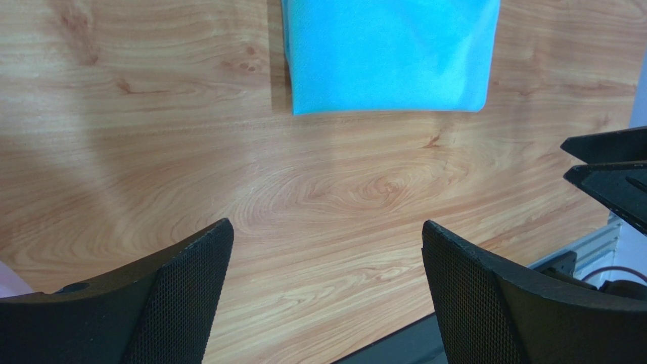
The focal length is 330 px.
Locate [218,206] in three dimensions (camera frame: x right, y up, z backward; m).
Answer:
(-0.076, -0.015, -0.226)

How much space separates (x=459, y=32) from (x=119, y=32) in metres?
0.25

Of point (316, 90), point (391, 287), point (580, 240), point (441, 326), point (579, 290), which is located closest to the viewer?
point (579, 290)

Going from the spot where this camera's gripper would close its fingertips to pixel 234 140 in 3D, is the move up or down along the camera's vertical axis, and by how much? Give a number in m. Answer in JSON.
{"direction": "up", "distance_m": 0.049}

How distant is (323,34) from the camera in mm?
210

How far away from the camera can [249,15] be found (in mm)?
210

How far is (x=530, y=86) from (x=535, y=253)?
256mm

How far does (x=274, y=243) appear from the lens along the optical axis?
0.838ft

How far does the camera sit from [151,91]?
0.19 meters

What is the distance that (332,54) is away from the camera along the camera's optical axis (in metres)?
0.22

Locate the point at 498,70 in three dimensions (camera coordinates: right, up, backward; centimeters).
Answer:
(18.5, 12.5, -35.4)

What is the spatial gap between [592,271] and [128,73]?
0.81 metres

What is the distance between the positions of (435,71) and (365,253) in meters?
0.17

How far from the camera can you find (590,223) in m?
0.58

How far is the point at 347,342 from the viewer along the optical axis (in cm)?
32.2

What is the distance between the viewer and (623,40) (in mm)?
495

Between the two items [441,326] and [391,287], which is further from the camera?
[391,287]

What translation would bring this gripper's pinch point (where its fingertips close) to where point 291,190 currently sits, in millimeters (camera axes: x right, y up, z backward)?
(-28, 15, -104)

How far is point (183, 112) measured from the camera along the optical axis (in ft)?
0.66

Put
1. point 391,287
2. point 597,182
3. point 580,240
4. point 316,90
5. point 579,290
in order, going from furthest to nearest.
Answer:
point 580,240, point 391,287, point 597,182, point 316,90, point 579,290

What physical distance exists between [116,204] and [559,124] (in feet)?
1.71

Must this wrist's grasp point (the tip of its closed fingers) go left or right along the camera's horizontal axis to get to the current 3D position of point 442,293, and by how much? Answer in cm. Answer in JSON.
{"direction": "right", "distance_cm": 4.3}

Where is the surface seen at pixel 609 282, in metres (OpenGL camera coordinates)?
(0.389, -0.135, -0.448)

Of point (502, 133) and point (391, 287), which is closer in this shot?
point (391, 287)

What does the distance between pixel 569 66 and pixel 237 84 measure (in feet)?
1.46

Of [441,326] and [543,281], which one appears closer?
[543,281]

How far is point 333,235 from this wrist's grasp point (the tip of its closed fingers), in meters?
0.14
